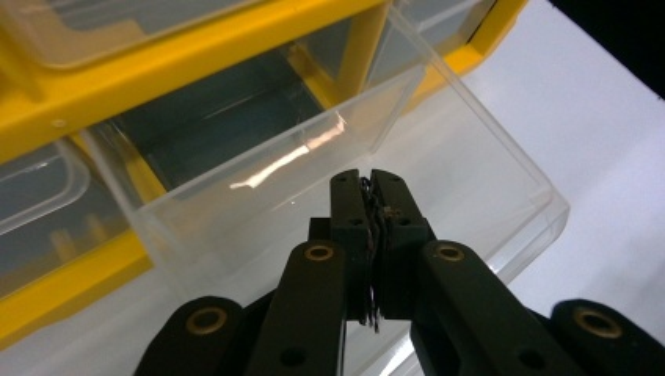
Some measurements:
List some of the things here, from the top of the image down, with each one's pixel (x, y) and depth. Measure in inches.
yellow storage cabinet: [39, 104], 3.1 in
clear plastic drawer: [220, 177], 4.2 in
clear plastic drawer: [54, 210], 3.8 in

